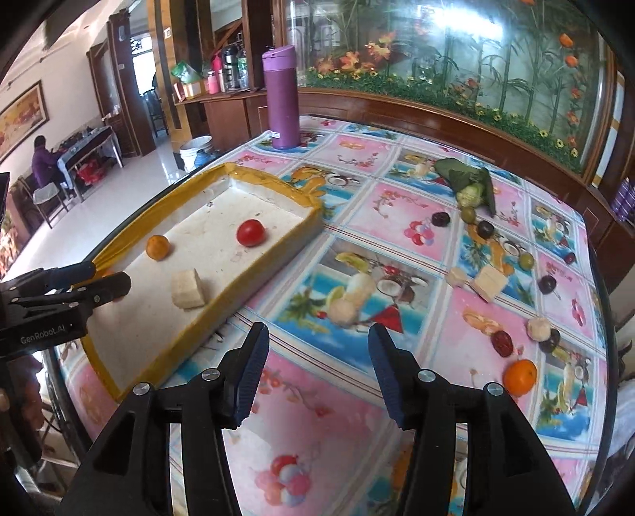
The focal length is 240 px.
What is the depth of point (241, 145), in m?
0.469
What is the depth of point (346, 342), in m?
0.202
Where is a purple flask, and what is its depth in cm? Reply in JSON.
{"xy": [278, 61], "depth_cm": 32.5}
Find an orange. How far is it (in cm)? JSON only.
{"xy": [157, 246], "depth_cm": 25.5}
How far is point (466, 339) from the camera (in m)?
0.194
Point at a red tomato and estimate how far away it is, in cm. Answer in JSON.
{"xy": [250, 235], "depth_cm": 26.1}
